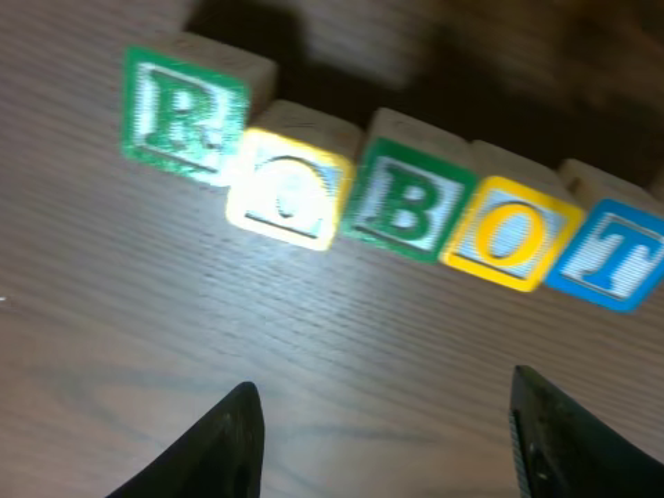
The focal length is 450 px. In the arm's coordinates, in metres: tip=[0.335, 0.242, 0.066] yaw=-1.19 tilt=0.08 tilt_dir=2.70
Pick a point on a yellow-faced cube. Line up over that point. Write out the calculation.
Yellow-faced cube: pixel (522, 219)
Going straight down, the gripper lands at: (385, 247)
Gap right in the picture ≈ 0.037 m
Gap up in the picture ≈ 0.027 m
Picture right, in the arm's axes = (cos(yaw), sin(yaw)) = (cos(-1.19), sin(-1.19)) = (0.372, -0.928)
Picture up, in the arm's axes = (-sin(yaw), cos(yaw)) = (0.928, 0.372)
Move = gap right · picture right + gap up · picture up = 0.037 · (0.372, -0.928) + 0.027 · (0.928, 0.372) = (0.039, -0.024) m
Target = tip + move = (0.335, 0.242) + (0.039, -0.024) = (0.374, 0.218) m
Distance to move = √(0.039² + (-0.024)²) = 0.046 m
Lined up before the move (within 0.02 m)? 0.046 ≥ 0.02, so no
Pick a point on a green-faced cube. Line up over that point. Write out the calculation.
Green-faced cube: pixel (199, 83)
Going straight down, the gripper lands at: (385, 247)
Gap right in the picture ≈ -0.044 m
Gap up in the picture ≈ 0.061 m
Picture right, in the arm's axes = (cos(yaw), sin(yaw)) = (cos(-1.19), sin(-1.19)) = (0.372, -0.928)
Picture up, in the arm's axes = (-sin(yaw), cos(yaw)) = (0.928, 0.372)
Move = gap right · picture right + gap up · picture up = -0.044 · (0.372, -0.928) + 0.061 · (0.928, 0.372) = (0.040, 0.064) m
Target = tip + move = (0.335, 0.242) + (0.040, 0.064) = (0.375, 0.306) m
Distance to move = √(0.040² + 0.064²) = 0.075 m
Lined up before the move (within 0.02 m)? 0.075 ≥ 0.02, so no
